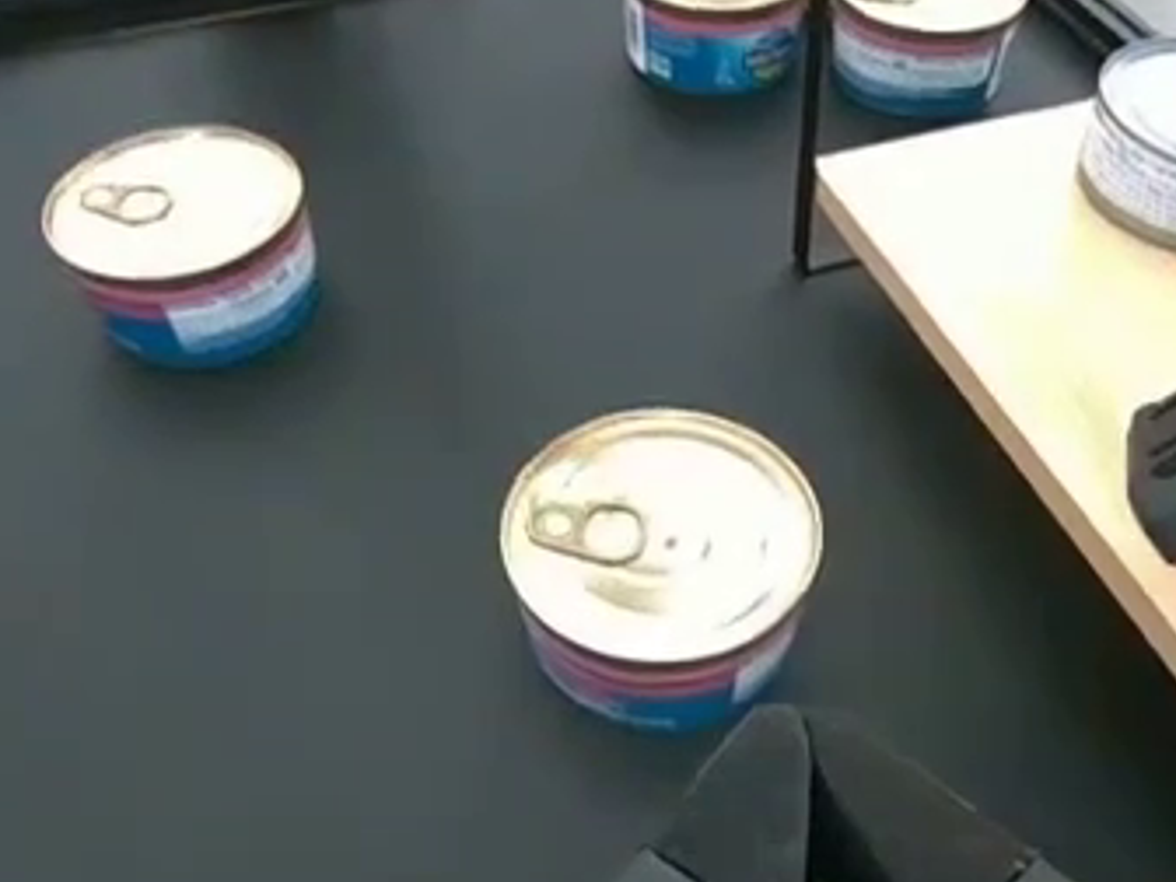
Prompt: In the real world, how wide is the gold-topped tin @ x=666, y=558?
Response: approx. 3.2 inches

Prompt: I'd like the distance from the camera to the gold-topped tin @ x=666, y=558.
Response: approx. 11.8 inches

